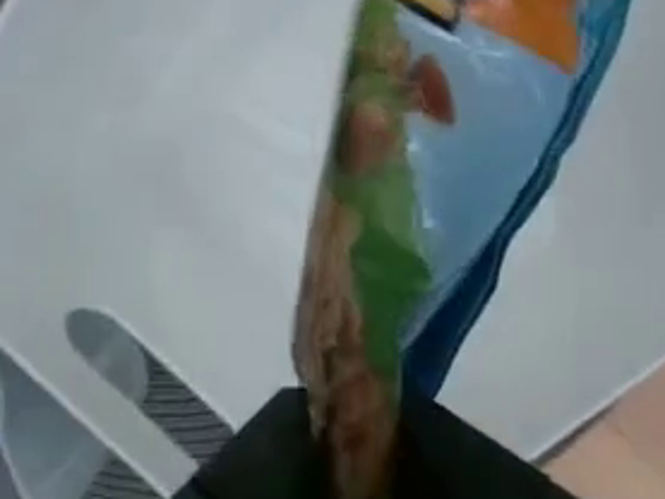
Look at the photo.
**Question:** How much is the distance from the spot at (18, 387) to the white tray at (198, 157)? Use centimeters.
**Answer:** 11.0 centimeters

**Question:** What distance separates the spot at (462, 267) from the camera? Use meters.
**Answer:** 0.088 meters

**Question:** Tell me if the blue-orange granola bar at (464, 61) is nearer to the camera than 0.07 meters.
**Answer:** No

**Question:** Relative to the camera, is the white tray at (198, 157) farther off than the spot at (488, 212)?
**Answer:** Yes

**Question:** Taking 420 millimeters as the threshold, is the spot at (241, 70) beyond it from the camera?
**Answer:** No

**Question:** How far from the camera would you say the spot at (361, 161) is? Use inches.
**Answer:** 3.4 inches

